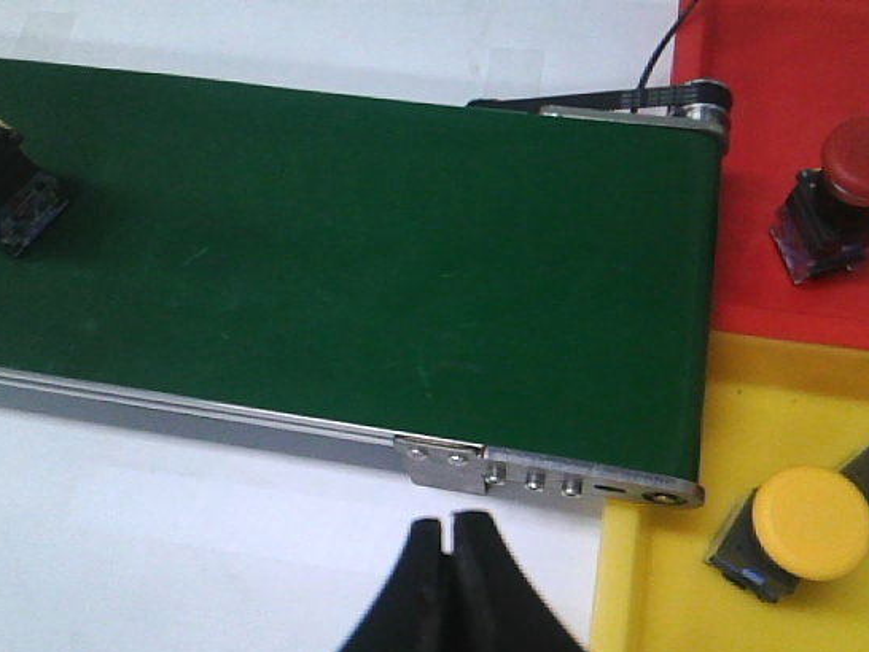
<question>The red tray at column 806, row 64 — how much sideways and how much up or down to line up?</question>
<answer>Right: 18.5 centimetres and up: 7.2 centimetres.</answer>
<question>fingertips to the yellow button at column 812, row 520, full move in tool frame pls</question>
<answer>Right: 11.8 centimetres, down: 7.0 centimetres and forward: 13.0 centimetres.</answer>
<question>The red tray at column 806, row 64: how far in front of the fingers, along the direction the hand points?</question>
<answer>34.9 centimetres.</answer>
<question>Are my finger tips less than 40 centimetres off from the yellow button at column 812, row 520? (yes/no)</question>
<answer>Yes.</answer>
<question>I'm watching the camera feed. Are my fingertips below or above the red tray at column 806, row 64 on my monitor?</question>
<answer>Below.</answer>
